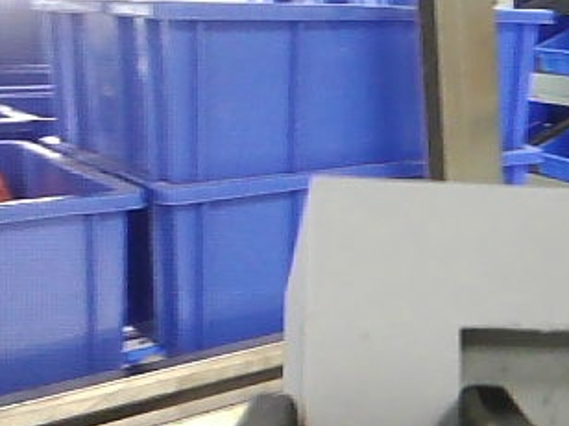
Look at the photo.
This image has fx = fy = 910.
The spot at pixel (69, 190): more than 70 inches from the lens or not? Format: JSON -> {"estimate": false}
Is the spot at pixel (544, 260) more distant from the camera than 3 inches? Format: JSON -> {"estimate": true}
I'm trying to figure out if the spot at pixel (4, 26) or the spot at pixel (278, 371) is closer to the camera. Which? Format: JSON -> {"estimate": "spot at pixel (278, 371)"}
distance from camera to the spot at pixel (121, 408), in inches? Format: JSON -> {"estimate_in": 31.1}
